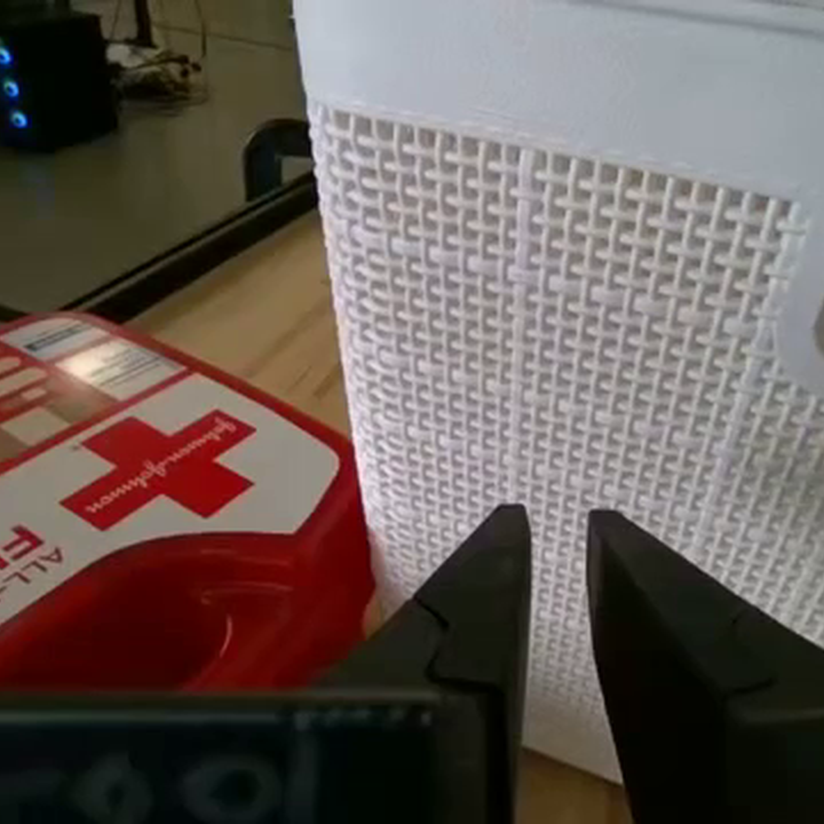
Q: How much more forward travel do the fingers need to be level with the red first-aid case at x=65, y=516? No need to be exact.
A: Roughly 8 cm.
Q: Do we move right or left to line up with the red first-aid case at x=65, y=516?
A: Left.
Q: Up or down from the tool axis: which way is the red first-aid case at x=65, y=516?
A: Down.
